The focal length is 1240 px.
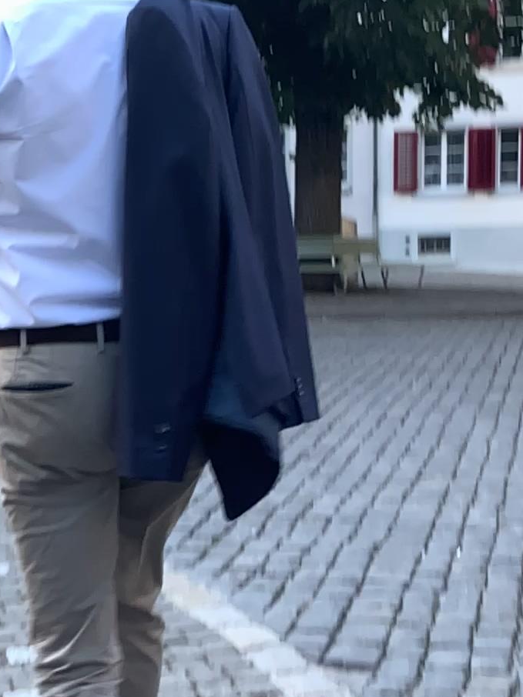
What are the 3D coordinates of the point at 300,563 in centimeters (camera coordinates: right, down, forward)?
(14, 77, 436)

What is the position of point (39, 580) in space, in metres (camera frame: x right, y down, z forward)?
(-0.32, 0.34, 1.79)

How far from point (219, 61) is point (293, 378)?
462 millimetres

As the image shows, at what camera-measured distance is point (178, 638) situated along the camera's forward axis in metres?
3.57

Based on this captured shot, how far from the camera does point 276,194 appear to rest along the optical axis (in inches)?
73.1

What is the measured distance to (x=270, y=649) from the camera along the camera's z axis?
351cm

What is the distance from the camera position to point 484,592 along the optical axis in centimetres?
396

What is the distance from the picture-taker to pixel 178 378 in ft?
5.79

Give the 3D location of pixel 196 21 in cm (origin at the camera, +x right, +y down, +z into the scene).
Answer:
(-9, -47, 178)

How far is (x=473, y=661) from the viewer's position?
134 inches

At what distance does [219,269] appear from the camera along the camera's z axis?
1727 mm

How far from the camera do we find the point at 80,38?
5.70ft

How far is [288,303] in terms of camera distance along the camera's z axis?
1.80 metres
